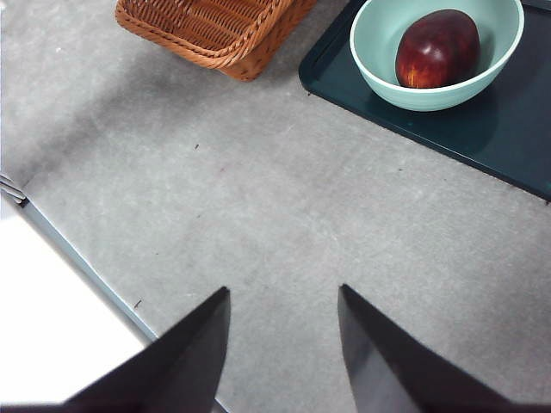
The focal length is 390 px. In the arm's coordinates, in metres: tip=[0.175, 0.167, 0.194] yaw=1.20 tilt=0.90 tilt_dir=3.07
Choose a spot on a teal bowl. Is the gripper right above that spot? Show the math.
Teal bowl: at (381, 21)
Going straight down, the gripper lands at: (367, 358)
Error right in the picture: about 0.043 m
Error up in the picture: about 0.262 m
Picture right, in the arm's axes = (cos(yaw), sin(yaw)) = (cos(1.20), sin(1.20)) = (0.362, 0.932)
Picture up, in the arm's axes = (-sin(yaw), cos(yaw)) = (-0.932, 0.362)
Move = error right * picture right + error up * picture up = 0.043 * (0.362, 0.932) + 0.262 * (-0.932, 0.362) = (-0.229, 0.135) m
Target = tip + move = (0.175, 0.167) + (-0.229, 0.135) = (-0.054, 0.302) m
Length of the move = sqrt((-0.229)^2 + 0.135^2) = 0.266 m
Lined up (within 0.02 m)? 0.266 >= 0.02, so no
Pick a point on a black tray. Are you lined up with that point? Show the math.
Black tray: at (498, 132)
Going straight down, the gripper lands at: (367, 358)
Error right in the picture: about 0.115 m
Error up in the picture: about 0.160 m
Picture right, in the arm's axes = (cos(yaw), sin(yaw)) = (cos(1.20), sin(1.20)) = (0.362, 0.932)
Picture up, in the arm's axes = (-sin(yaw), cos(yaw)) = (-0.932, 0.362)
Move = error right * picture right + error up * picture up = 0.115 * (0.362, 0.932) + 0.160 * (-0.932, 0.362) = (-0.107, 0.165) m
Target = tip + move = (0.175, 0.167) + (-0.107, 0.165) = (0.068, 0.332) m
Length of the move = sqrt((-0.107)^2 + 0.165^2) = 0.197 m
Lined up (within 0.02 m)? 0.197 >= 0.02, so no
